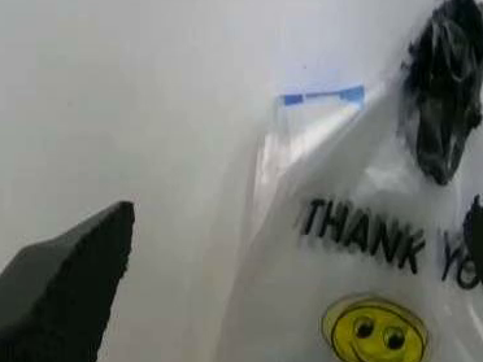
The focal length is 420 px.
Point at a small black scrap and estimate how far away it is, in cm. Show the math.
Pixel: (451, 55)
Opposite edges: (406, 78), (480, 93)
Size in pixels = √((480 - 406)² + (93 - 78)²) = 76 px
Actual size ≈ 7.0 cm
Depth = focal length × actual size / size in pixels = 420 × 7.0 / 76 = 38.7 cm
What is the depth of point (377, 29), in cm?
39.8
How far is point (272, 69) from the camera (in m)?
0.393
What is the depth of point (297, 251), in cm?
40.7
